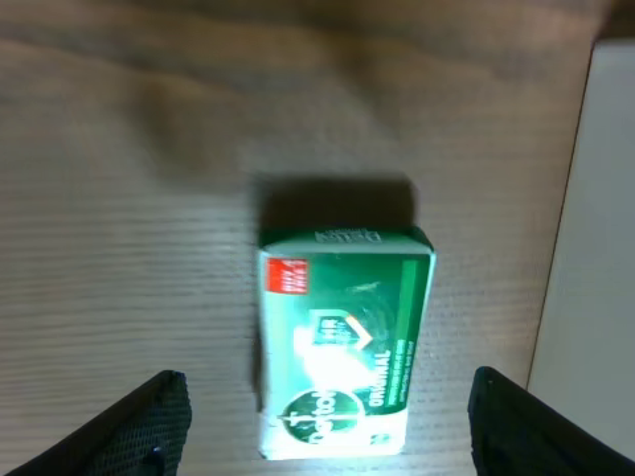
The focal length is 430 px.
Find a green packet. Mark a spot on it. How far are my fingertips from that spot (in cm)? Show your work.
Where the fingertips would meet: pixel (314, 390), depth ≈ 9.5 cm
Green packet: pixel (345, 278), depth ≈ 13.0 cm
Ahead = object depth - fingertip depth = 13.0 - 9.5 = 3.5 cm
Right of the fingertips ≈ 0.9 cm
Down from the fingertips ≈ -2.2 cm
Straight-line distance = sqrt(ahead^2 + right^2 + down^2) = sqrt(3.5^2 + 0.9^2 + (-2.2)^2) = 4.2 cm
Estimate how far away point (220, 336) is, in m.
0.165
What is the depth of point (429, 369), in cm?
18.4
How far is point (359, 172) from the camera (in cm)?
14.5
